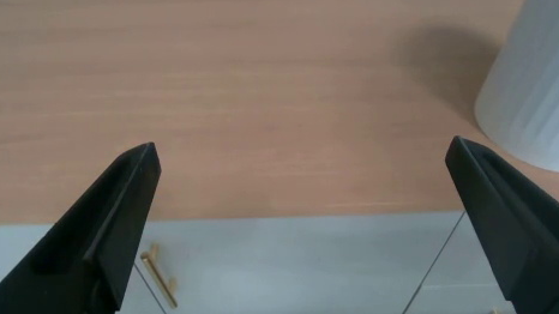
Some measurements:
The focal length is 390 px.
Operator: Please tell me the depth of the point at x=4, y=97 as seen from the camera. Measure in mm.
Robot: Approx. 508 mm.
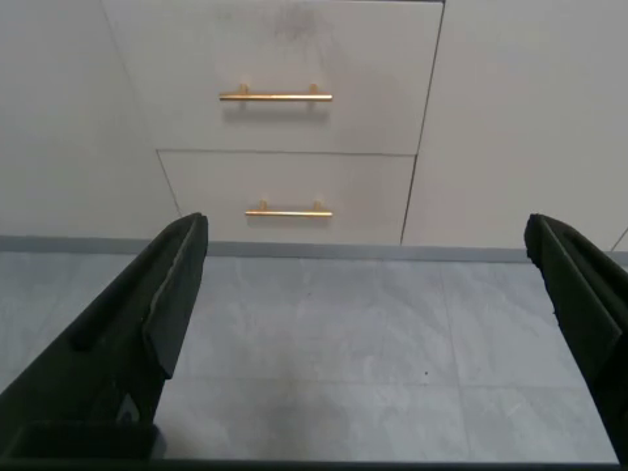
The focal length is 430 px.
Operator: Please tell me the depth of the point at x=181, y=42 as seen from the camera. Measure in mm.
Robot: Approx. 579 mm.
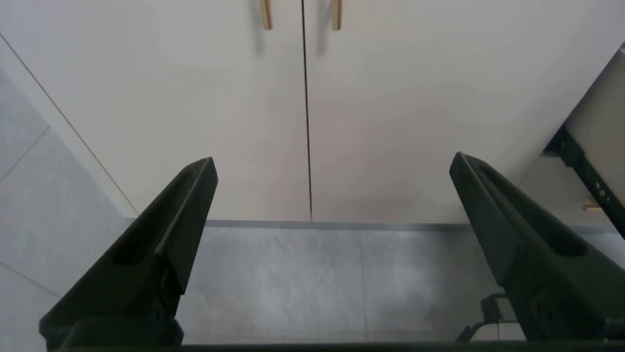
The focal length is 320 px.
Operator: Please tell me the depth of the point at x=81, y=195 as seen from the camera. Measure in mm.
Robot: Approx. 628 mm.
